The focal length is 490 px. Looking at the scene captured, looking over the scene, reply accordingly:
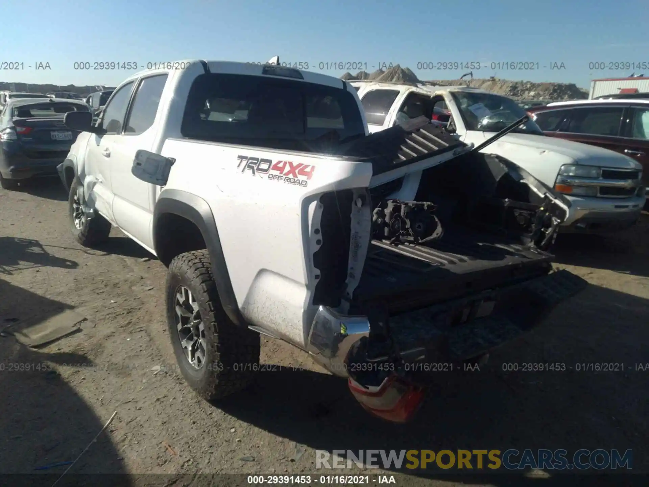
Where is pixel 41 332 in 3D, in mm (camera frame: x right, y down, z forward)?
(-2311, 729, 4012)

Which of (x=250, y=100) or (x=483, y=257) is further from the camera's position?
(x=250, y=100)

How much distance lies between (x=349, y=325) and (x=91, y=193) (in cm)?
417

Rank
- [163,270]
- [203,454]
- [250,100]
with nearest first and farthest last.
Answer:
[203,454] → [250,100] → [163,270]

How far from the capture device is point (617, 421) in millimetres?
3107

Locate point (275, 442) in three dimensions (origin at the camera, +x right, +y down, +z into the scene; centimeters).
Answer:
(-28, 115, 284)

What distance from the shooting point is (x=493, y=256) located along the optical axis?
311 centimetres

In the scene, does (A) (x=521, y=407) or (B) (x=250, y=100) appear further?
(B) (x=250, y=100)

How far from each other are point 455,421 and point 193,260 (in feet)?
6.31

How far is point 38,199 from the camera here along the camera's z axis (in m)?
9.20

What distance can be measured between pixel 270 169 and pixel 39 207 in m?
7.59

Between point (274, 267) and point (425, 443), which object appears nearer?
point (274, 267)

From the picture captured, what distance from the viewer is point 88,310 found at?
14.6 feet

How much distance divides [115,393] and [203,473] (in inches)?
40.2

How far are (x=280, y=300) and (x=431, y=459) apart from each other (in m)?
1.29

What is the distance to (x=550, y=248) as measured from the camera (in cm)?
335

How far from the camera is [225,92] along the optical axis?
3.71 metres

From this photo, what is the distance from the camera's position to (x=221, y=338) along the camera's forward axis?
2.83 meters

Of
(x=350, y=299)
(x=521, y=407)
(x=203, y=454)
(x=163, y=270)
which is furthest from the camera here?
(x=163, y=270)

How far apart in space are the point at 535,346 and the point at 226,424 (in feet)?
8.37

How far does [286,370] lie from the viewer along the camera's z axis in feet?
11.7

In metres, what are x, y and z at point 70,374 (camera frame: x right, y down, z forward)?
(-1.79, 0.92, 3.46)

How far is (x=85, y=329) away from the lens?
4.09 meters
